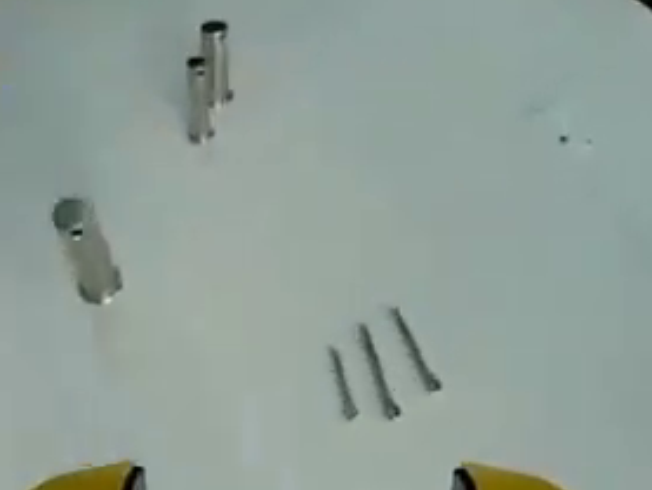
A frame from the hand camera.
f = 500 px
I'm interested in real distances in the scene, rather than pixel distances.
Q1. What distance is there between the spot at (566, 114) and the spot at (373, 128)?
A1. around 202 millimetres

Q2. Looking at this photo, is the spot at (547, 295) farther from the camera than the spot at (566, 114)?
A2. no

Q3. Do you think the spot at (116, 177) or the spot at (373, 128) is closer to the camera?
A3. the spot at (116, 177)

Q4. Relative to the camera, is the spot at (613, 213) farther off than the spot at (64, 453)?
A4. yes

